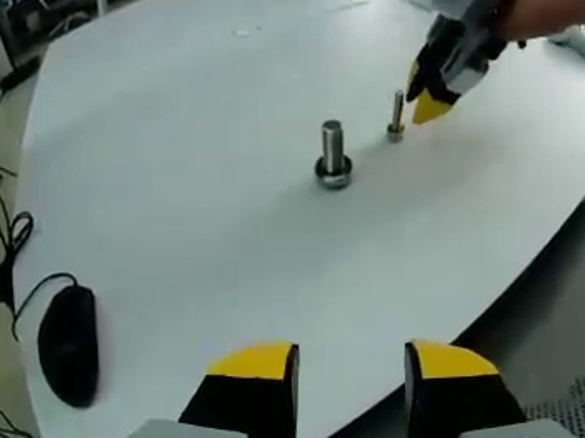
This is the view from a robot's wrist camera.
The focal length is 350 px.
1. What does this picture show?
A wrist camera looks over a white table with metal bolts and a black mouse on it, while another gripper with a yellow tip reaches in at the upper right.
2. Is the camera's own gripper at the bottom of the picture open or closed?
The gripper is open, with a gap between its two fingers.
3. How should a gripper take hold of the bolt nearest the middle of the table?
Grip the shaft from both sides.
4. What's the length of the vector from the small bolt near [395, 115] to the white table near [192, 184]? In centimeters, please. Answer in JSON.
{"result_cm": 22.9}
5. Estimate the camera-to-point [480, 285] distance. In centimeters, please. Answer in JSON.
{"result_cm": 25.7}
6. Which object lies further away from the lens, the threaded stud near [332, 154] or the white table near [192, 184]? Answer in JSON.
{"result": "white table"}
